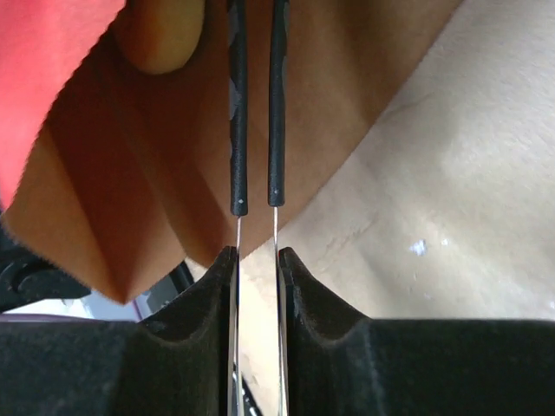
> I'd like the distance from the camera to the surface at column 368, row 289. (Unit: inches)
I'd estimate 7.4 inches.
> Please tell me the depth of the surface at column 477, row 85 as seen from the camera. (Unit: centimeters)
I'd say 13.0 centimeters.
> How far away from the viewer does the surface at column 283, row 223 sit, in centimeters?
About 22.3 centimeters from the camera.
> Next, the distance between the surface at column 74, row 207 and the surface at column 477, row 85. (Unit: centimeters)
roughly 17.0 centimeters
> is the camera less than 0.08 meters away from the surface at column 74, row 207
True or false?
false
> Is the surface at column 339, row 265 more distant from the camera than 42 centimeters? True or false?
false
